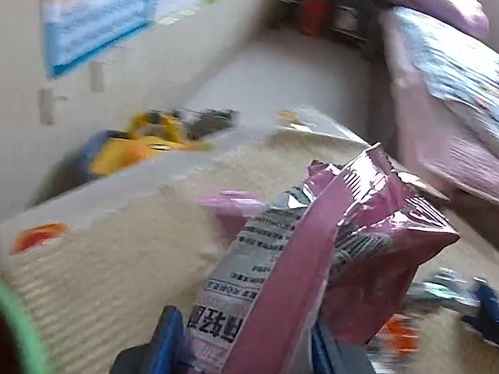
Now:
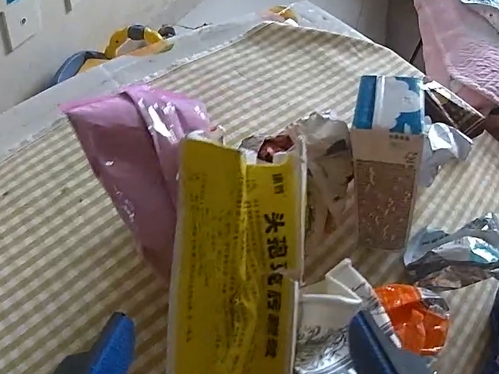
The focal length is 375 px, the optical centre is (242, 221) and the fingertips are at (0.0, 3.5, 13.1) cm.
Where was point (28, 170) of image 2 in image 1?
[113, 235]
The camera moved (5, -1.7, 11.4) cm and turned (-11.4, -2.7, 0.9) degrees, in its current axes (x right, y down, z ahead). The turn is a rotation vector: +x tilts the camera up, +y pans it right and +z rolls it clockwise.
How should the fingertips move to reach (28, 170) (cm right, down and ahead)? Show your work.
Match in image 1: (113, 235)
Lens distortion: too large to triangulate
Estimated depth ≈ 24.6 cm
Right of the camera ≈ -16.0 cm
Down from the camera ≈ -3.8 cm
Offset = (right, down, depth) - fingertips = (-16.0, -3.8, 24.6) - (0.0, 3.5, 13.1) = (-16.0, -7.3, 11.5) cm
Would closing now pinch that exact spot? no
